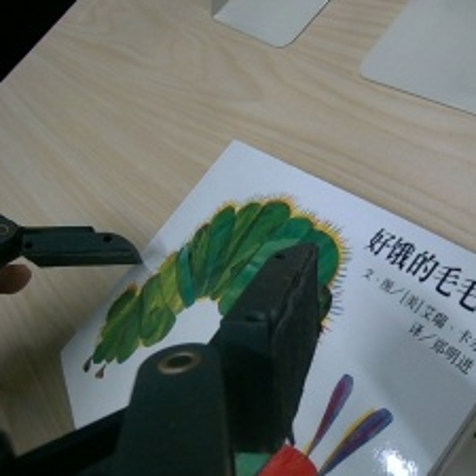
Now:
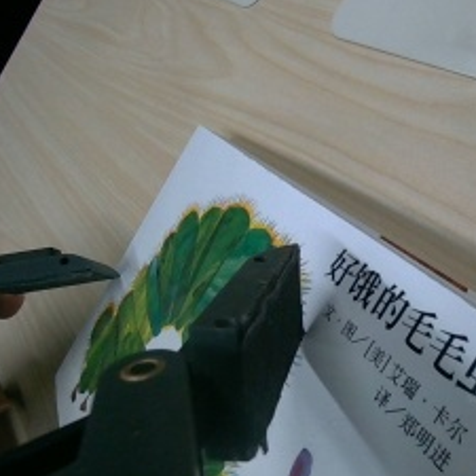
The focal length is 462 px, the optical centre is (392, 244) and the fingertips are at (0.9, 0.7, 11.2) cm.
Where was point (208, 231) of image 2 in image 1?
[246, 221]
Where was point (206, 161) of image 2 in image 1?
[242, 167]
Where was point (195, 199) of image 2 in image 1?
[231, 197]
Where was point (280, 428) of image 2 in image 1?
[320, 370]
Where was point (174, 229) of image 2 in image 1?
[208, 221]
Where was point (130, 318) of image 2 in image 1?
[156, 295]
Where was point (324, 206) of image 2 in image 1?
[364, 199]
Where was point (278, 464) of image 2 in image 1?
[320, 389]
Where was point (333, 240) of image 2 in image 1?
[372, 222]
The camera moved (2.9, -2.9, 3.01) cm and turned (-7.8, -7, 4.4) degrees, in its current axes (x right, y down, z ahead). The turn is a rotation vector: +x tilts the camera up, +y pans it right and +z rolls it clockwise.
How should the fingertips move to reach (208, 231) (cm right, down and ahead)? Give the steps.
Match in image 1: (246, 221)
Lens distortion: small
Without the rotation = (246, 221) rotated by (7.8, 7, -4.4) degrees = (301, 168)
Shift in x = 301 - 208 = 93 px
Pixels from centre = 301 - 392 = -91 px
Depth = (focal length × move right - pixels from centre × move ahead) / shift = (462 × 2.9 - (-91) × 3.01) / 93 = (1339.8 - (-273.91)) / 93 = 1613.71 / 93 = 17.4 cm
Right of the camera = (x - centre x) × depth / focal length = (208 - 392) × 17.4 / 462 = -6.9 cm
Down from the camera = (y - centre y) × depth / focal length = (231 - 244) × 17.4 / 462 = -0.5 cm
From the fingertips = (right, down, depth) - fingertips = (-6.9, -0.5, 17.4) - (0.9, 0.7, 11.2) = (-7.8, -1.2, 6.2) cm
Between the fingers? no
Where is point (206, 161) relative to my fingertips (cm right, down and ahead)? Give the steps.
Match in image 1: (242, 167)
Lens distortion: small
Without the rotation = (242, 167) rotated by (7.8, 7, -4.4) degrees = (291, 114)
Shift in x = 291 - 206 = 85 px
Pixels from centre = 291 - 392 = -101 px
Depth = (focal length × move right - pixels from centre × move ahead) / shift = (462 × 2.9 - (-101) × 3.01) / 85 = (1339.8 - (-304.01)) / 85 = 1643.81 / 85 = 19.3 cm
Right of the camera = (x - centre x) × depth / focal length = (206 - 392) × 19.3 / 462 = -7.8 cm
Down from the camera = (y - centre y) × depth / focal length = (161 - 244) × 19.3 / 462 = -3.5 cm
From the fingertips = (right, down, depth) - fingertips = (-7.8, -3.5, 19.3) - (0.9, 0.7, 11.2) = (-8.7, -4.2, 8.1) cm
Between the fingers? no
